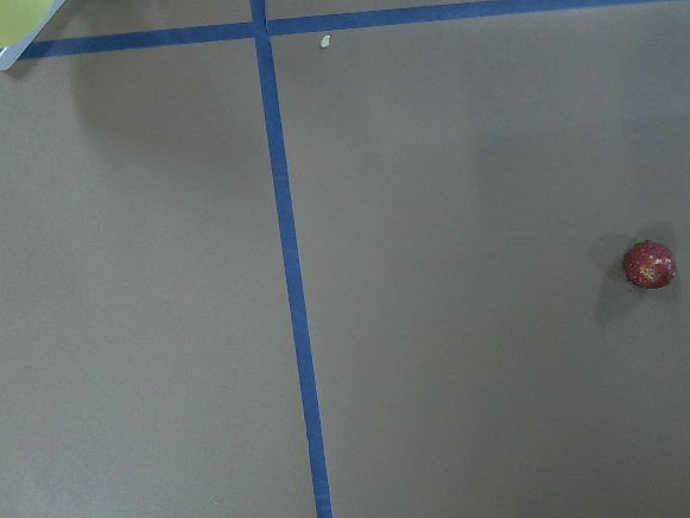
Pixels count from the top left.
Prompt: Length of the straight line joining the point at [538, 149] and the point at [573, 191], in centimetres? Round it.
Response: 4 centimeters.

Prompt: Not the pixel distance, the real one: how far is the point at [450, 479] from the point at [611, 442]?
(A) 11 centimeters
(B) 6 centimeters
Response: (A) 11 centimeters

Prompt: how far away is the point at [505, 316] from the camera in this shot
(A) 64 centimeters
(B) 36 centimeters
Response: (B) 36 centimeters

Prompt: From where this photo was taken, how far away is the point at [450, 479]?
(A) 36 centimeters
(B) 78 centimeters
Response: (A) 36 centimeters

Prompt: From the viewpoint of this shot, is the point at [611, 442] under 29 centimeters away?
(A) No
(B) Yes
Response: (A) No

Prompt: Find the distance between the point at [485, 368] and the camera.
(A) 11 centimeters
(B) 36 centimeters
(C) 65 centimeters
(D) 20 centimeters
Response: (B) 36 centimeters

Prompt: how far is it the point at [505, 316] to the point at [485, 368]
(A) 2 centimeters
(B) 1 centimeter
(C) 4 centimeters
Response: (C) 4 centimeters

